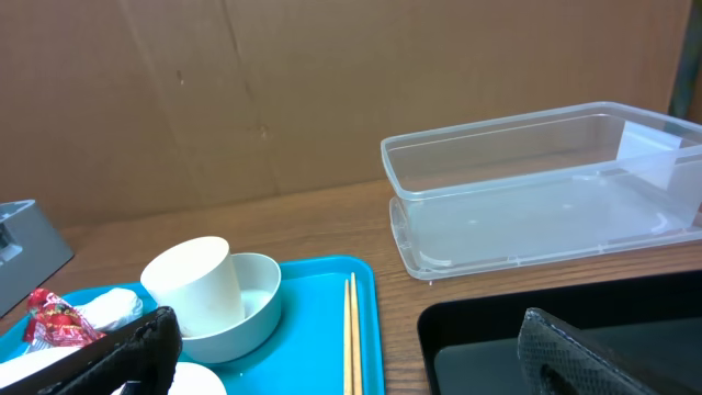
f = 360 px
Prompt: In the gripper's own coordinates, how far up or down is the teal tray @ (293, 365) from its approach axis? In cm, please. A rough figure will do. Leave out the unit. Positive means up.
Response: -19

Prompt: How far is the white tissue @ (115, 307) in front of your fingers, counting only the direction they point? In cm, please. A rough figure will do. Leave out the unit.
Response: 22

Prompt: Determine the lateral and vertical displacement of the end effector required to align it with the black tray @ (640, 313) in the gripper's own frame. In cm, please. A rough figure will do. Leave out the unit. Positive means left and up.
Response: (-23, -13)

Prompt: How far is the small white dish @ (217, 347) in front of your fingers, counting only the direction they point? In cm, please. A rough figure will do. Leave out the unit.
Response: 15

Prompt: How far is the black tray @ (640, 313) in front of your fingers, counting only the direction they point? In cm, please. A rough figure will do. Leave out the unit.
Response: 15

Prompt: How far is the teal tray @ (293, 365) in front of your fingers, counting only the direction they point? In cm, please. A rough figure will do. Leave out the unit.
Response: 15

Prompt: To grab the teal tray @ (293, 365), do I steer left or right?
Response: left

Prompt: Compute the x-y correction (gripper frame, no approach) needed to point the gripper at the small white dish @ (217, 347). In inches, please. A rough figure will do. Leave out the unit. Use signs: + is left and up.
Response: (4, -7)

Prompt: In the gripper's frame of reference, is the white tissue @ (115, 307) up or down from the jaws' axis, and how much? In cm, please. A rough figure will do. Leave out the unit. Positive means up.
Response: -19

